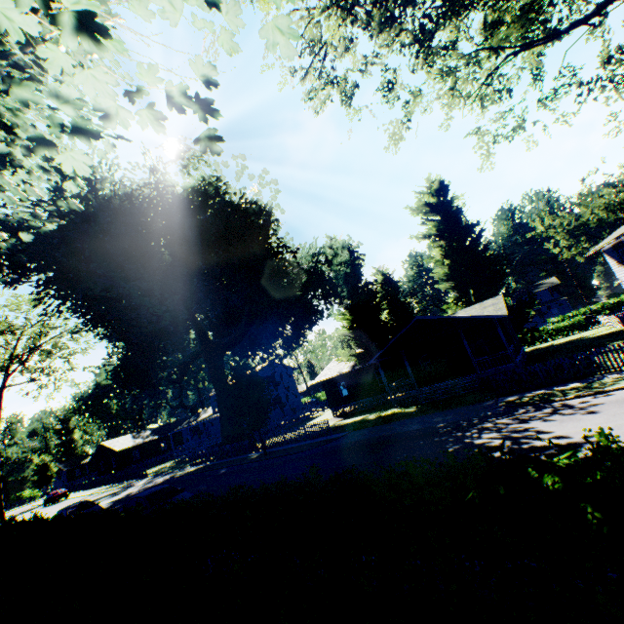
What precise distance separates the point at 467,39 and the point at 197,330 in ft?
89.5

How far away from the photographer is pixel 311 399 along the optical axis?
79.6m

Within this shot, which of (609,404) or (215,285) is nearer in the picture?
(609,404)

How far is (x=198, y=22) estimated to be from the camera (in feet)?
13.8

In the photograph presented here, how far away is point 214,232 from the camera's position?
2675 cm

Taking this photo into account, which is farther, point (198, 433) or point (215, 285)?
point (198, 433)

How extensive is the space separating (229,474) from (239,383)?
253 inches

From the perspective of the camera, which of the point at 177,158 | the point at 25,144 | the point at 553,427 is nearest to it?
the point at 25,144

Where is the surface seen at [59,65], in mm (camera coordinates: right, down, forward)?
(-2976, -2907, 3684)

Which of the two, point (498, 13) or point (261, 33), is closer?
point (261, 33)

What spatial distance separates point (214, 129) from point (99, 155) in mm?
6252

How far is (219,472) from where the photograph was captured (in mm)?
24719

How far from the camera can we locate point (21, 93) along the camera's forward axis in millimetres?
3604

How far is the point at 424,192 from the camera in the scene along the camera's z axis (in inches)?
1672

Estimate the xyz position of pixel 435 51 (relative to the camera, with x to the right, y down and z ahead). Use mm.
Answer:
(3759, -7948, 9508)

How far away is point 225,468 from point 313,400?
5442cm

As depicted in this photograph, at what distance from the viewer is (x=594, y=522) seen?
9.17 ft

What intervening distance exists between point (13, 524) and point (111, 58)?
19.1 metres

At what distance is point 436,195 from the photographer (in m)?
40.4

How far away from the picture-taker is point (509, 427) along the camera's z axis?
12.2 meters

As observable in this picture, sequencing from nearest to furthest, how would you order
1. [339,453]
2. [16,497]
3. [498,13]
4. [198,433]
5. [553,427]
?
[498,13], [553,427], [339,453], [198,433], [16,497]

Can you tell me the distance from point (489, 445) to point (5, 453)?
107294 mm

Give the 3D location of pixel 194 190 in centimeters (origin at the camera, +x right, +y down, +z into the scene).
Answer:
(-1022, -1056, 2714)
